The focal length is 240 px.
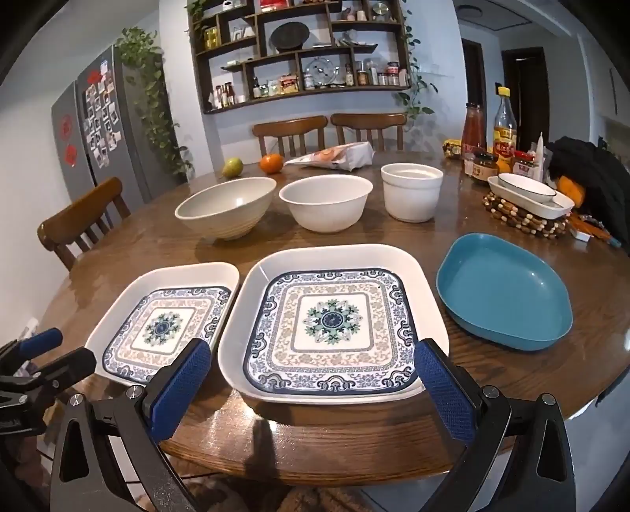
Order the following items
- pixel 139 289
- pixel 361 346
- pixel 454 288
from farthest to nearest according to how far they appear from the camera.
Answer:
pixel 139 289 → pixel 454 288 → pixel 361 346

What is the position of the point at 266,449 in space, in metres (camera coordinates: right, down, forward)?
(-0.026, 0.100, 0.106)

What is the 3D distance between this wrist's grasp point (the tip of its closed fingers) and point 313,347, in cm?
3.6

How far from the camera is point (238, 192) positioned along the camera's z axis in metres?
0.351

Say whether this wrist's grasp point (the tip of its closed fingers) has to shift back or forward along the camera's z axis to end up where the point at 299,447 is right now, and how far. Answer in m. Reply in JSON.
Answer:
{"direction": "back", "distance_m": 0.023}

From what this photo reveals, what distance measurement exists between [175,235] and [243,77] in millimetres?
1438

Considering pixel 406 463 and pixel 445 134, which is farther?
pixel 445 134

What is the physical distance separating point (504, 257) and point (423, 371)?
181 millimetres

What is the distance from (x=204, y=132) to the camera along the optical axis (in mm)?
1276

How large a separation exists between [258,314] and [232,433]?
0.098 metres

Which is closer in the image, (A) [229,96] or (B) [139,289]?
(B) [139,289]

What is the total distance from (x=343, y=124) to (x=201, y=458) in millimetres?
1464

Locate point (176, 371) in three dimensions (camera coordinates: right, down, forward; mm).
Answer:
(-52, 39, 76)

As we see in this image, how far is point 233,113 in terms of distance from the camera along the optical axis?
132.7 cm

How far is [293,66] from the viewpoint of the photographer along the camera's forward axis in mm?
1124

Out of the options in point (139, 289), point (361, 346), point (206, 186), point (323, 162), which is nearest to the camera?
point (361, 346)

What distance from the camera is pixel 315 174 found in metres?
0.534

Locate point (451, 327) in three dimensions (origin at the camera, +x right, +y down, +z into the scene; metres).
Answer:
(0.104, 0.043, 0.157)

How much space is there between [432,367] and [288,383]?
88mm

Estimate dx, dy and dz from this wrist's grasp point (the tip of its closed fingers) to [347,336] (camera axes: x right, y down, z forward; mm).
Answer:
(23, 10, 35)

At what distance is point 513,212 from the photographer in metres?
0.255

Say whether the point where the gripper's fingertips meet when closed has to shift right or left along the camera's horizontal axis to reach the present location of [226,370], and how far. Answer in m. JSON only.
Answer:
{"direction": "left", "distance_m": 0.054}

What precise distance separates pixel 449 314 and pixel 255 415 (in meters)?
0.148

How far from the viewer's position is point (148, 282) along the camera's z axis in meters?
0.232

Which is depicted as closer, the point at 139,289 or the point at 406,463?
the point at 406,463

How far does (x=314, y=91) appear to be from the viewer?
44.59 inches

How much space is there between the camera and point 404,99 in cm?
113.9
